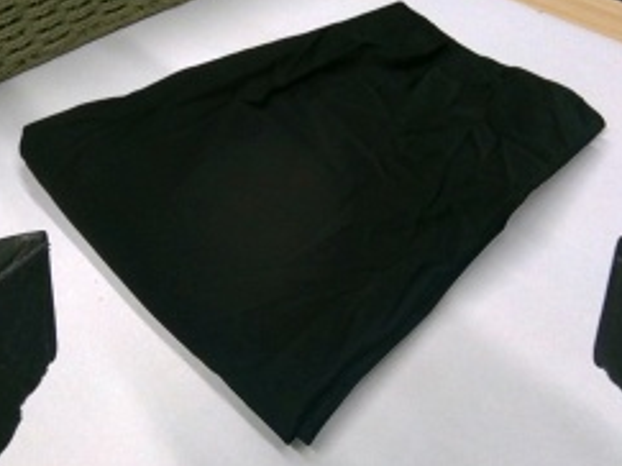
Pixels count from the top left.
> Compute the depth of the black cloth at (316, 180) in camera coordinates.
Approx. 28.8 cm.
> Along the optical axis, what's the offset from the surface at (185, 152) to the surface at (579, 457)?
Approx. -8.7 cm.
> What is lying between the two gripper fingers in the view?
A folded dark cloth
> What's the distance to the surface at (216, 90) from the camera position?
Approx. 33.0 cm.
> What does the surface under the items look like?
It is a flat, plain white surface.
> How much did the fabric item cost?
The photo can't show what it cost, so I can't tell.
